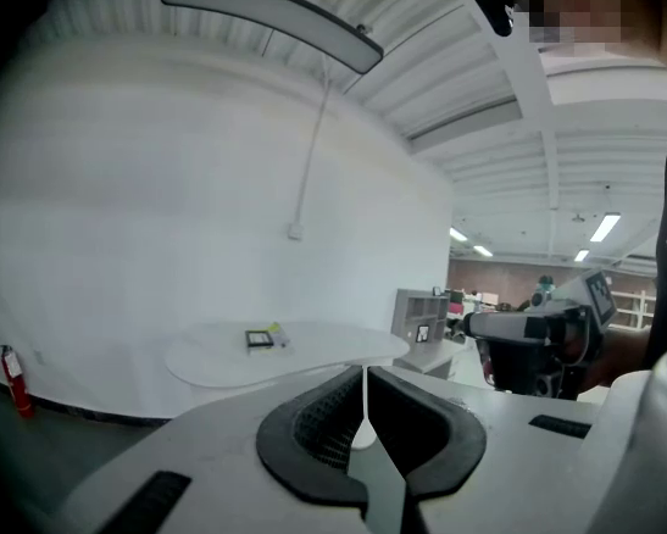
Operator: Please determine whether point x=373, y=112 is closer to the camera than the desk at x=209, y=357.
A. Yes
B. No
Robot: B.
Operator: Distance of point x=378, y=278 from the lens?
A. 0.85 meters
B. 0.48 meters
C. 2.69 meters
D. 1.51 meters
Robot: D.
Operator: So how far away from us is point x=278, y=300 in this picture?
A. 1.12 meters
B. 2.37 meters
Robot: A.
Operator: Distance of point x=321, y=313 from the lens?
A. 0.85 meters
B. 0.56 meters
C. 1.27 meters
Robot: C.
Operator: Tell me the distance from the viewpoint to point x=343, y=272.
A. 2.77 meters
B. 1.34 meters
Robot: B.
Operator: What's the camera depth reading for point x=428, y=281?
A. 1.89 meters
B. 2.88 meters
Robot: A.
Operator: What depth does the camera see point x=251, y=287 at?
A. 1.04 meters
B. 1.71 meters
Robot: A.
